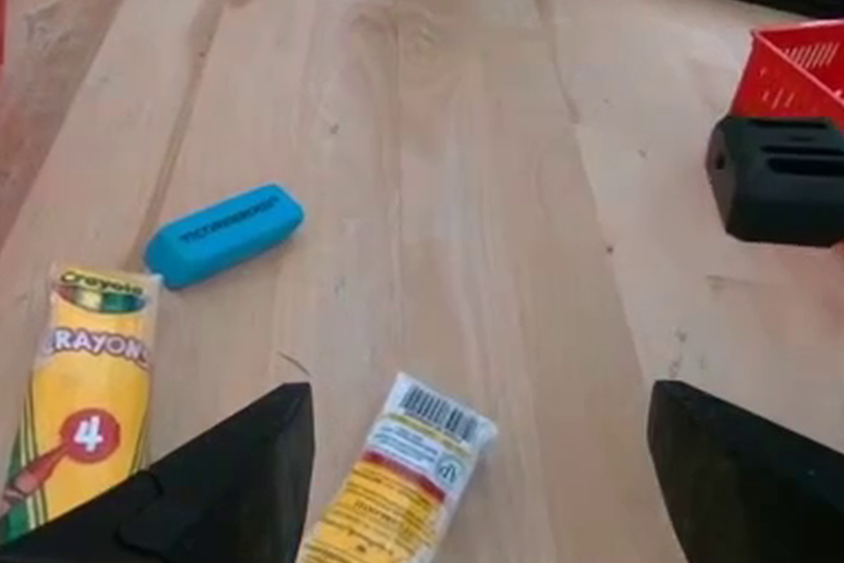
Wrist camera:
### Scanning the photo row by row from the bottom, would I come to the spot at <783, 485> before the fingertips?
Yes.

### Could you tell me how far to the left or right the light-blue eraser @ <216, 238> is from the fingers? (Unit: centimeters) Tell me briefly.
I'd say 8.1 cm to the left.

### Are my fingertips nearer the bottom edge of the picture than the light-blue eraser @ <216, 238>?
Yes.

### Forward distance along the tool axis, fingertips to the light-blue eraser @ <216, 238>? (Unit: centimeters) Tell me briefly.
Roughly 14.8 cm.

